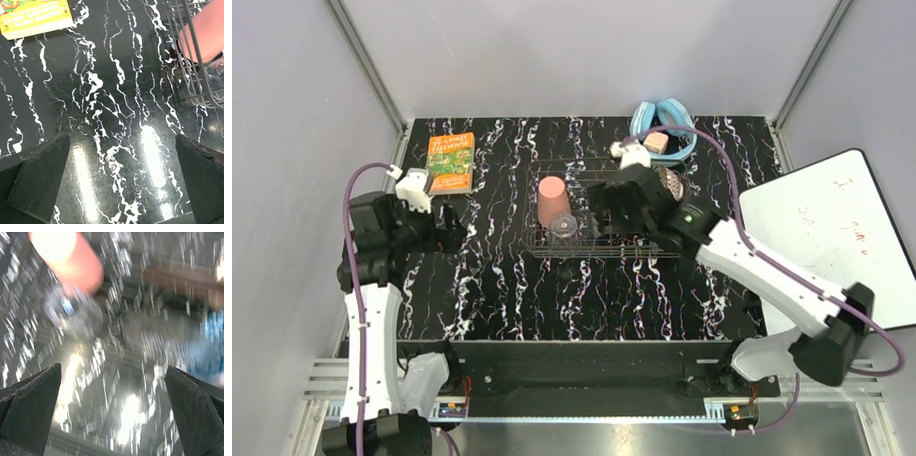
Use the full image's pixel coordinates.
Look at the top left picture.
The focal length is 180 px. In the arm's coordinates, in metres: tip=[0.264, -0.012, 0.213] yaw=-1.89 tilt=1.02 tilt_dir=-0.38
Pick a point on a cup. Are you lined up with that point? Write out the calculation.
Cup: at (213, 28)
Where the gripper would land, going straight down: (113, 139)
Offset right in the image ≈ 0.149 m
Offset up in the image ≈ 0.171 m
Image right, in the arm's axes = (cos(yaw), sin(yaw)) = (cos(-1.89), sin(-1.89)) = (-0.314, -0.949)
Image up, in the arm's axes = (-sin(yaw), cos(yaw)) = (0.949, -0.314)
Move = offset right × image right + offset up × image up = 0.149 × (-0.314, -0.949) + 0.171 × (0.949, -0.314) = (0.115, -0.195) m
New position = tip + move = (0.264, -0.012) + (0.115, -0.195) = (0.379, -0.207) m
Distance to move = √(0.115² + (-0.195)²) = 0.226 m
Lined up (within 0.02 m)? 0.226 ≥ 0.02, so no
